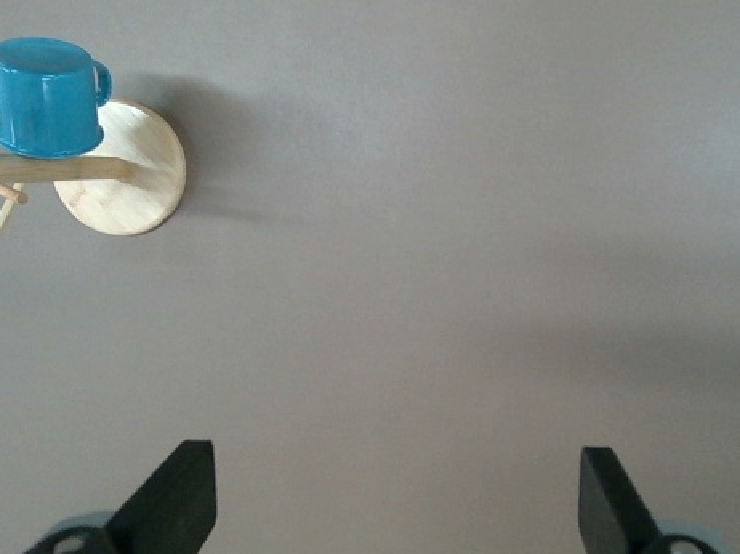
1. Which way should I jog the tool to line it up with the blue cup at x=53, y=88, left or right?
The lateral correction needed for the blue cup at x=53, y=88 is to the left.
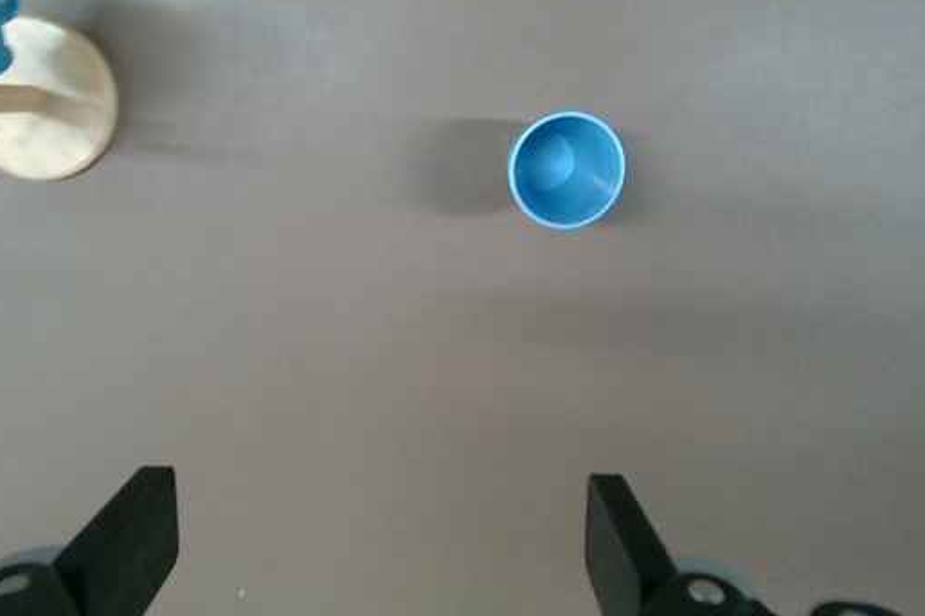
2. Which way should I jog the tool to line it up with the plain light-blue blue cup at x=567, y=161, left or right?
The lateral correction needed for the plain light-blue blue cup at x=567, y=161 is to the right.
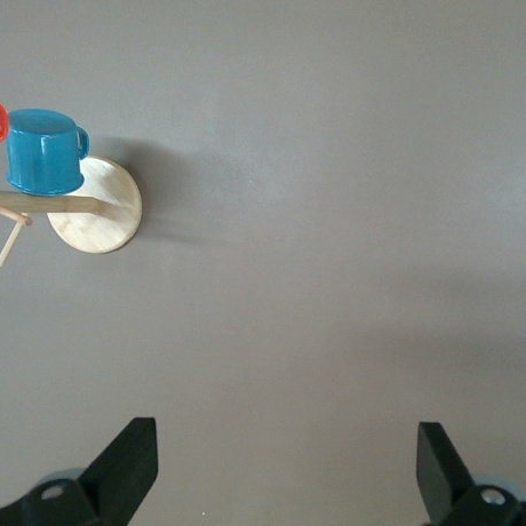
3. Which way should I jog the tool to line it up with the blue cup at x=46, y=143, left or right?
The lateral correction needed for the blue cup at x=46, y=143 is to the left.
